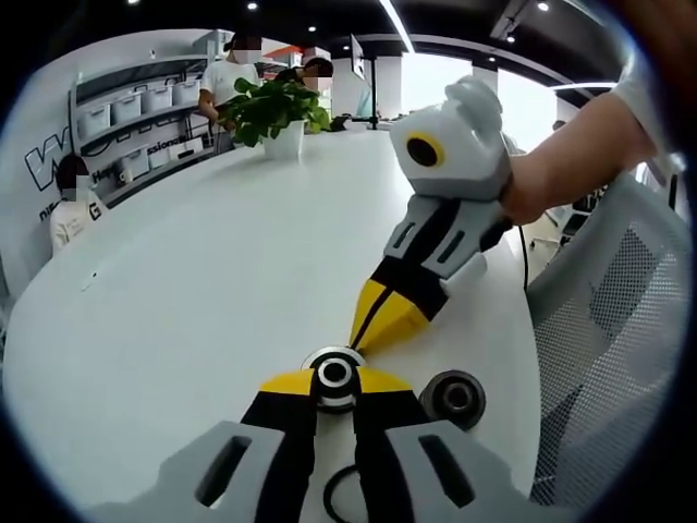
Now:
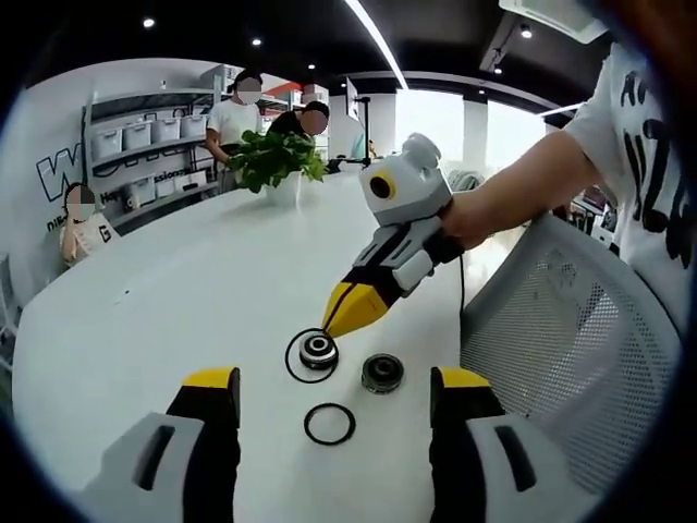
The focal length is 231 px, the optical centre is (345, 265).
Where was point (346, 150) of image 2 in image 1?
[351, 109]
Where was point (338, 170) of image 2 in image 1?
[343, 128]
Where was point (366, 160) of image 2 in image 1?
[373, 119]
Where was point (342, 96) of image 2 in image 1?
[345, 58]
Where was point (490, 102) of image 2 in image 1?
[501, 71]
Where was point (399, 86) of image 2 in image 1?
[405, 49]
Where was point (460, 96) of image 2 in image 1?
[468, 62]
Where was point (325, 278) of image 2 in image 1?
[341, 241]
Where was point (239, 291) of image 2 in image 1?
[221, 263]
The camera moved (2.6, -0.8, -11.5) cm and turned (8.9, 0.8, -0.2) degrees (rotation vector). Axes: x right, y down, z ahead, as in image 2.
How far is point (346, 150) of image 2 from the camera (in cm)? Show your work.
Same point in image 1: (351, 109)
Lens distortion: too large to triangulate
Depth: about 512.3 cm
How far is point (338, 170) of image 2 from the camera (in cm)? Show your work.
Same point in image 1: (343, 128)
Lens distortion: too large to triangulate
Depth: about 178.7 cm
